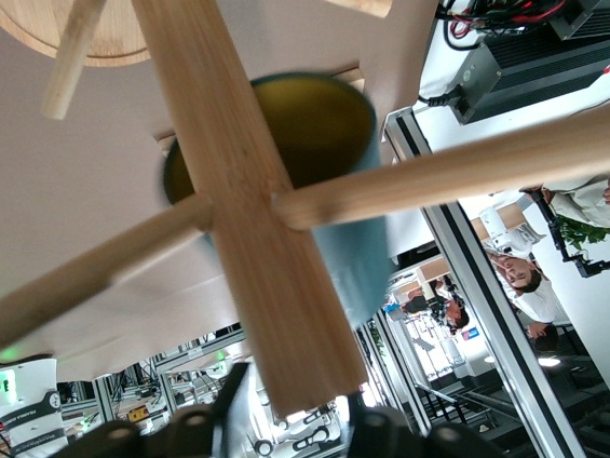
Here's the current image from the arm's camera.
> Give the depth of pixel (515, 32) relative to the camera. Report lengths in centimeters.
about 52.3 centimeters
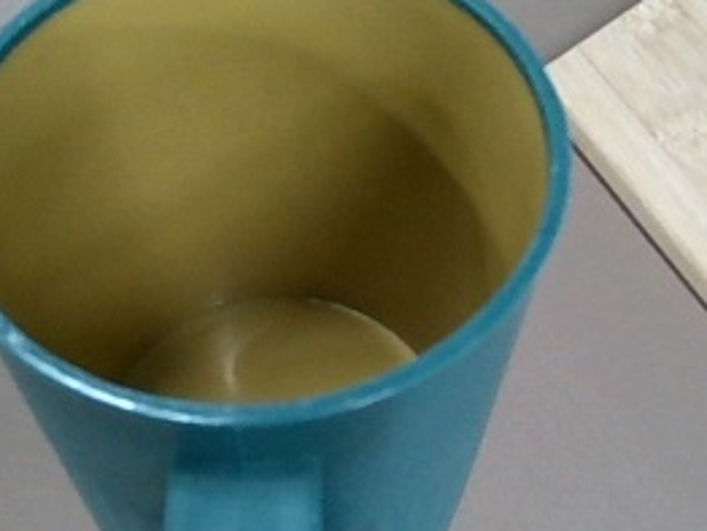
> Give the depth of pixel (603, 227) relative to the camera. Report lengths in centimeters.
about 41.8 centimeters
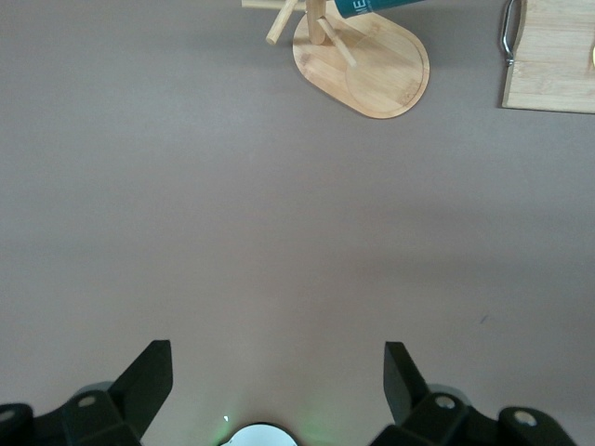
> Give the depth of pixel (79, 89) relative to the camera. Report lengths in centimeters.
about 59.2 centimeters
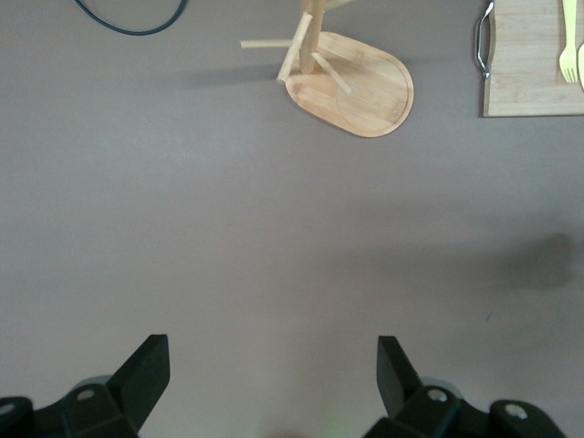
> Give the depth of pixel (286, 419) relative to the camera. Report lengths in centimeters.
about 68.5 centimeters
